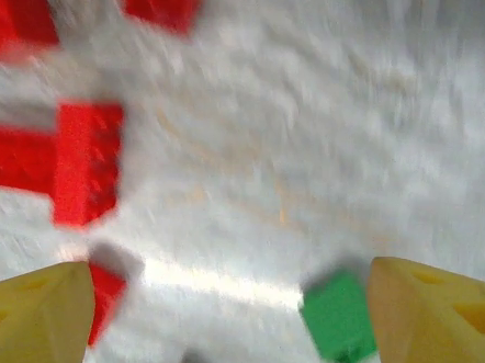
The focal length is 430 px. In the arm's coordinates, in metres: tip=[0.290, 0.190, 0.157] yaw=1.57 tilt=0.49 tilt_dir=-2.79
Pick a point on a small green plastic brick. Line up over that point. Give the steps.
Small green plastic brick: pixel (333, 310)
Going straight down, the gripper lands at: (276, 189)
Gap right in the picture ≈ 0.027 m
Gap up in the picture ≈ -0.056 m
Picture right, in the arm's axes = (cos(yaw), sin(yaw)) = (cos(1.57), sin(1.57)) = (0.001, 1.000)
Picture up, in the arm's axes = (-sin(yaw), cos(yaw)) = (-1.000, 0.001)
Move = gap right × picture right + gap up × picture up = 0.027 × (0.001, 1.000) + (-0.056) × (-1.000, 0.001) = (0.056, 0.027) m
Target = tip + move = (0.290, 0.190) + (0.056, 0.027) = (0.346, 0.217) m
Distance to move = √(0.056² + 0.027²) = 0.062 m
Lined up before moving (within 0.02 m)? 0.062 ≥ 0.02, so no
